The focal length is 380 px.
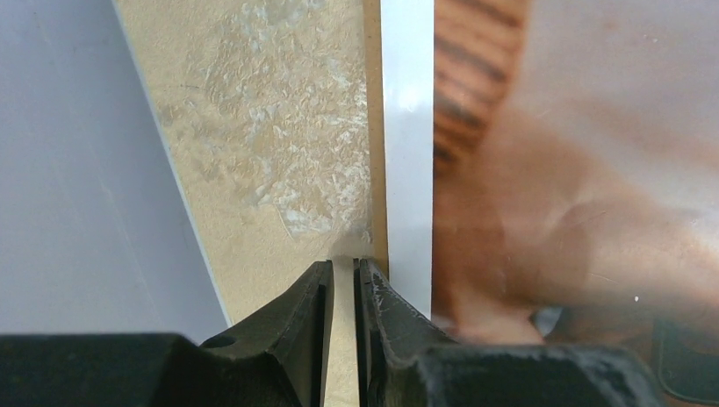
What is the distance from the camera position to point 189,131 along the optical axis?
0.163 meters

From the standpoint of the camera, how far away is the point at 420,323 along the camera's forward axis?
0.084 meters

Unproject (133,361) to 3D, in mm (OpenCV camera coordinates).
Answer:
(-19, 13, 32)

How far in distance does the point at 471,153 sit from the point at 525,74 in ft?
0.091

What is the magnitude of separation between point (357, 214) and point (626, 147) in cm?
8.9

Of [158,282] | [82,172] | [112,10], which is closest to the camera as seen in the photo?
[112,10]

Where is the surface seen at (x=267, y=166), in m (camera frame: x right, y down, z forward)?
(-0.037, -0.015, 0.154)

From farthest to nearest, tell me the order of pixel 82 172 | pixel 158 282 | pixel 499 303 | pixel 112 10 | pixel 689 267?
pixel 158 282 > pixel 82 172 > pixel 112 10 > pixel 499 303 > pixel 689 267

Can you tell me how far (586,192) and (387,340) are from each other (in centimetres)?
8.2

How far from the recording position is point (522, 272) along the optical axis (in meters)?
0.128

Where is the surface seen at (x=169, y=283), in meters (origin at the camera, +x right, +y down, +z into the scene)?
(-0.104, 0.044, 0.208)

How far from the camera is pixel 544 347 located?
32 mm

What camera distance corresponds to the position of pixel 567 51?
10.4cm

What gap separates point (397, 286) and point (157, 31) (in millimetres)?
141

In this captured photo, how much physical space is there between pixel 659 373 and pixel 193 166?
193mm

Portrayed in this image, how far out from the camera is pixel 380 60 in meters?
0.124

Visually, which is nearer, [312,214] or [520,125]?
[520,125]

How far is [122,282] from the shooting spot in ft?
0.641

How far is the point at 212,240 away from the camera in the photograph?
0.178 meters

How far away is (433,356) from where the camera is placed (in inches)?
1.27

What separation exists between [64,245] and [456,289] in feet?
0.602

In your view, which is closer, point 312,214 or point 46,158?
point 312,214

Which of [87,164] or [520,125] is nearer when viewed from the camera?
[520,125]
